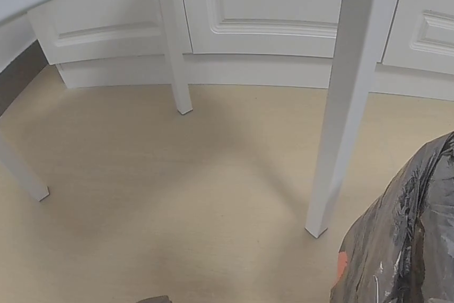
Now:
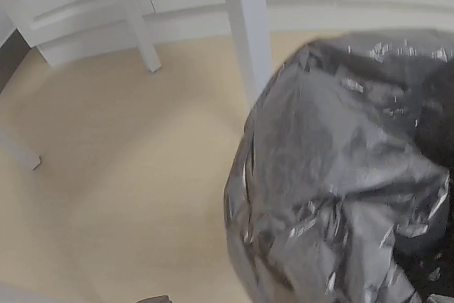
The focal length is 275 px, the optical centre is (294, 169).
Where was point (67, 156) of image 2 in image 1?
[82, 192]
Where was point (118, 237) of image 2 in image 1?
[140, 296]
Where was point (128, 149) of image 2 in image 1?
[154, 196]
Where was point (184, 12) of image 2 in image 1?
[224, 57]
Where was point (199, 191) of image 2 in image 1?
[237, 253]
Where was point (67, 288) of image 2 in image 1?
out of view
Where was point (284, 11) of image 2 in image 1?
[325, 70]
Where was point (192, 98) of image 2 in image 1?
[228, 149]
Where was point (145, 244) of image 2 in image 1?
out of view
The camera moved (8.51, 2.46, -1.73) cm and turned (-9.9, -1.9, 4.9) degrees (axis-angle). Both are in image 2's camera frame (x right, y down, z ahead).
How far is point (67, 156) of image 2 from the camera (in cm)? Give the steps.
Match in image 1: (82, 192)
Lens distortion: too large to triangulate
Estimated depth: about 44.1 cm
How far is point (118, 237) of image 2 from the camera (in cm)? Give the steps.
Match in image 1: (140, 296)
Lens distortion: too large to triangulate
Estimated depth: about 36.3 cm
